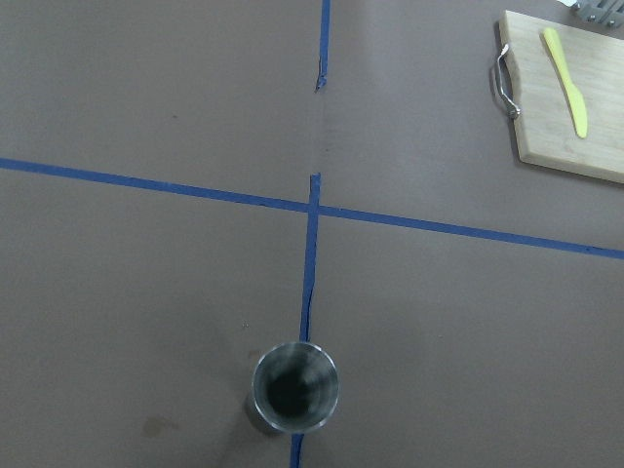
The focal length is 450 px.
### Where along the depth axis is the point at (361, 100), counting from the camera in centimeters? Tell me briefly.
The point at (361, 100) appears at a camera distance of 49.8 centimeters.

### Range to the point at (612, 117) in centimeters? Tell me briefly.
From the lens, the point at (612, 117) is about 54.3 centimeters away.

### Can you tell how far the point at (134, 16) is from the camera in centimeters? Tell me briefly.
The range from the camera to the point at (134, 16) is 48.8 centimeters.

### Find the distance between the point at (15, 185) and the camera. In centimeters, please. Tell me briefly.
The point at (15, 185) lies at roughly 38.1 centimeters from the camera.

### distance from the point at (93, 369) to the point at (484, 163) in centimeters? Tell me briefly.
The distance from the point at (93, 369) to the point at (484, 163) is 42.2 centimeters.

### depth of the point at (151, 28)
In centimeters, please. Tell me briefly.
Along the camera's viewing axis, the point at (151, 28) is 48.5 centimeters out.

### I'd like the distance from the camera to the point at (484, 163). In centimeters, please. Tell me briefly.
Along the camera's viewing axis, the point at (484, 163) is 49.3 centimeters out.

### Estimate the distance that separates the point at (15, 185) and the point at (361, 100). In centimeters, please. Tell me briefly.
From the point at (15, 185) to the point at (361, 100) it is 34.3 centimeters.

